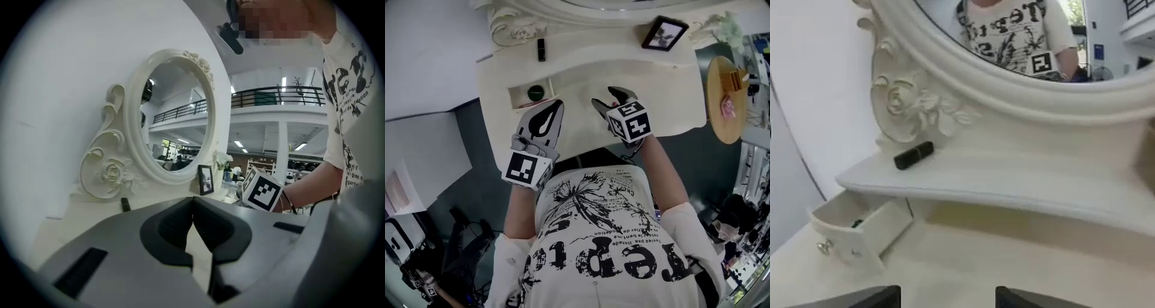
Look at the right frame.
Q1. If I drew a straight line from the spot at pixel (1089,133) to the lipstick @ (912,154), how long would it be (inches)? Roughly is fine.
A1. approximately 10 inches

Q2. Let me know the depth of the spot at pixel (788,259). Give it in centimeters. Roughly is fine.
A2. approximately 20 centimeters

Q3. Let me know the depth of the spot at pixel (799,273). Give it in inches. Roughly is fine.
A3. approximately 7 inches

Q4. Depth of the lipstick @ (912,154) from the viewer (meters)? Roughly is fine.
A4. approximately 0.27 meters

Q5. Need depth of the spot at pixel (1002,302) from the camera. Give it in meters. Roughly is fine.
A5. approximately 0.07 meters

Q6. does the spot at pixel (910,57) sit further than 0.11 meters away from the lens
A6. yes

